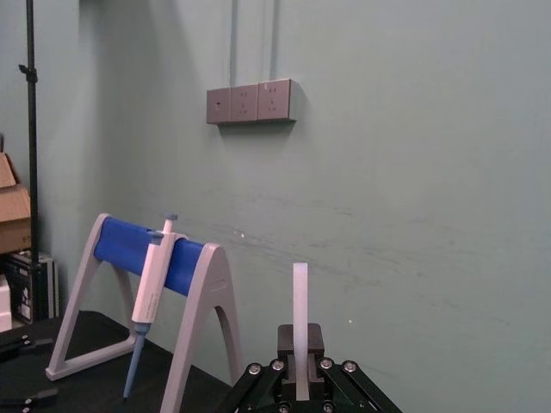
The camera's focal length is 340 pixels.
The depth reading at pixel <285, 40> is 30.3 in.
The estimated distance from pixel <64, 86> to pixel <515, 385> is 68.8 in.
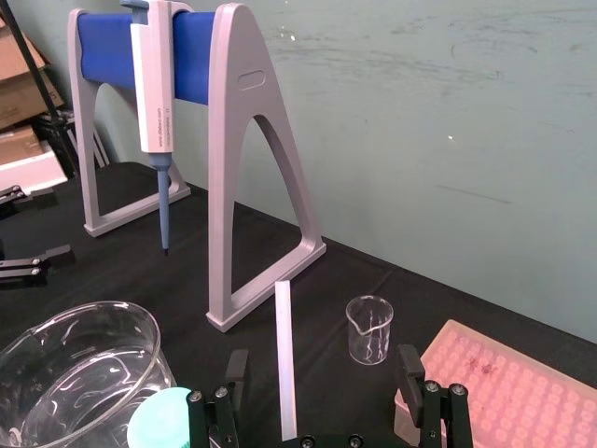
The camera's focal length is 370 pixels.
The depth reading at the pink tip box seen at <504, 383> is 9.6 in.
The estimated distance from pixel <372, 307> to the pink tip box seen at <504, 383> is 4.5 in.
